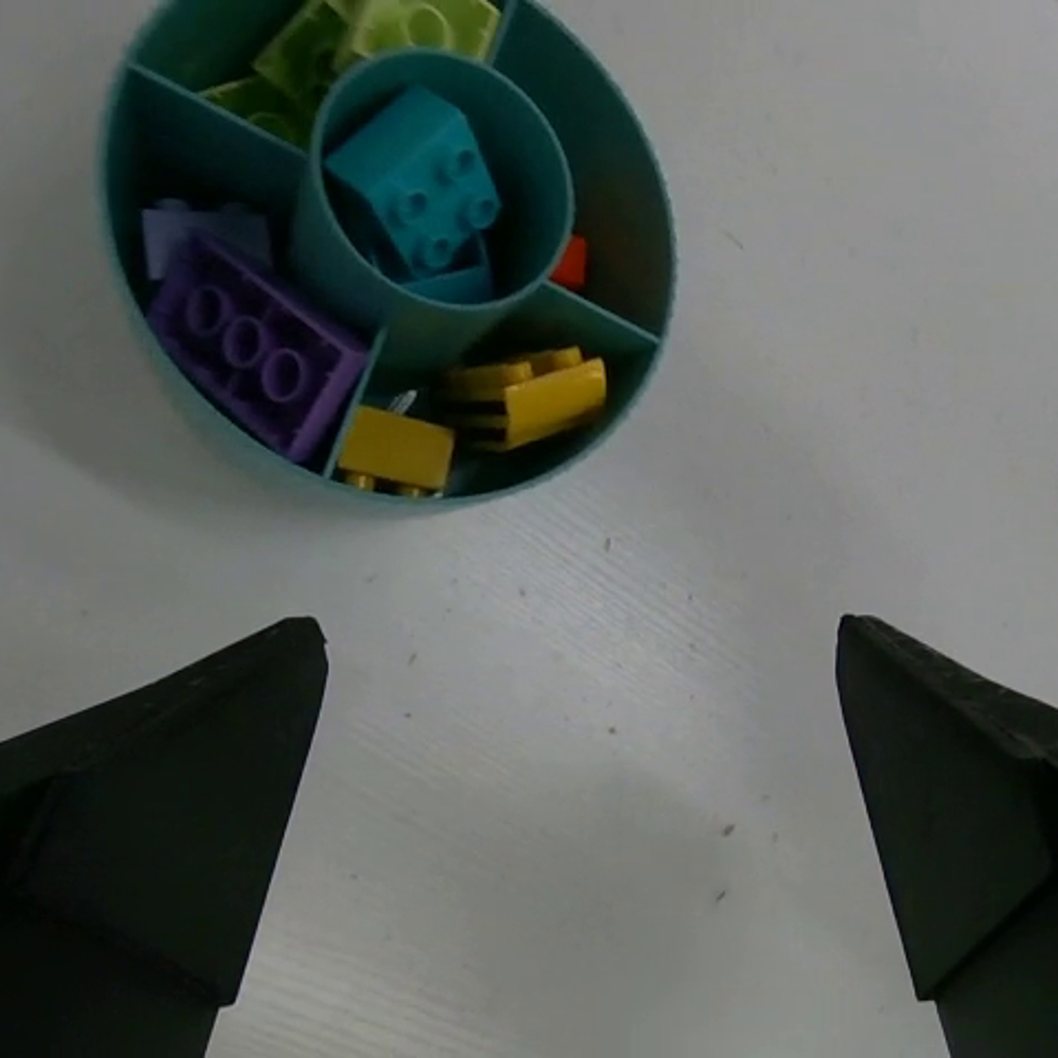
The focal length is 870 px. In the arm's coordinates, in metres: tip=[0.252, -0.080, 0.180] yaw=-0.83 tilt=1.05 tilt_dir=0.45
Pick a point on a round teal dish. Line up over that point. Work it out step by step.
Round teal dish: at (188, 142)
Spot straight below the gripper: (368, 630)
Error right in the picture ≈ -0.064 m
Error up in the picture ≈ 0.122 m
Picture right, in the arm's axes = (cos(yaw), sin(yaw)) = (cos(-0.83), sin(-0.83)) = (0.675, -0.738)
Picture up, in the arm's axes = (-sin(yaw), cos(yaw)) = (0.738, 0.675)
Move = error right × picture right + error up × picture up = -0.064 × (0.675, -0.738) + 0.122 × (0.738, 0.675) = (0.047, 0.130) m
New position = tip + move = (0.252, -0.080) + (0.047, 0.130) = (0.299, 0.050) m
Distance to move = √(0.047² + 0.130²) = 0.138 m
Lined up before the move (within 0.02 m)? 0.138 ≥ 0.02, so no
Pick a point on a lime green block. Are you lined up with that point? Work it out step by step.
Lime green block: at (252, 98)
Spot straight below the gripper: (368, 630)
Error right in the picture ≈ -0.048 m
Error up in the picture ≈ 0.152 m
Picture right, in the arm's axes = (cos(yaw), sin(yaw)) = (cos(-0.83), sin(-0.83)) = (0.675, -0.738)
Picture up, in the arm's axes = (-sin(yaw), cos(yaw)) = (0.738, 0.675)
Move = error right × picture right + error up × picture up = -0.048 × (0.675, -0.738) + 0.152 × (0.738, 0.675) = (0.080, 0.138) m
New position = tip + move = (0.252, -0.080) + (0.080, 0.138) = (0.332, 0.058) m
Distance to move = √(0.080² + 0.138²) = 0.160 m
Lined up (within 0.02 m)? 0.160 ≥ 0.02, so no
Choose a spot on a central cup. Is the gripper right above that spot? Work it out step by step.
Central cup: at (433, 331)
Spot straight below the gripper: (368, 630)
Error right in the picture ≈ -0.006 m (as if seen from straight overhead; perspective puts the point's pixel right of the landing spot)
Error up in the picture ≈ 0.075 m
Picture right, in the arm's axes = (cos(yaw), sin(yaw)) = (cos(-0.83), sin(-0.83)) = (0.675, -0.738)
Picture up, in the arm's axes = (-sin(yaw), cos(yaw)) = (0.738, 0.675)
Move = error right × picture right + error up × picture up = -0.006 × (0.675, -0.738) + 0.075 × (0.738, 0.675) = (0.051, 0.055) m
New position = tip + move = (0.252, -0.080) + (0.051, 0.055) = (0.303, -0.025) m
Distance to move = √(0.051² + 0.055²) = 0.075 m
Lined up (within 0.02 m)? 0.075 ≥ 0.02, so no
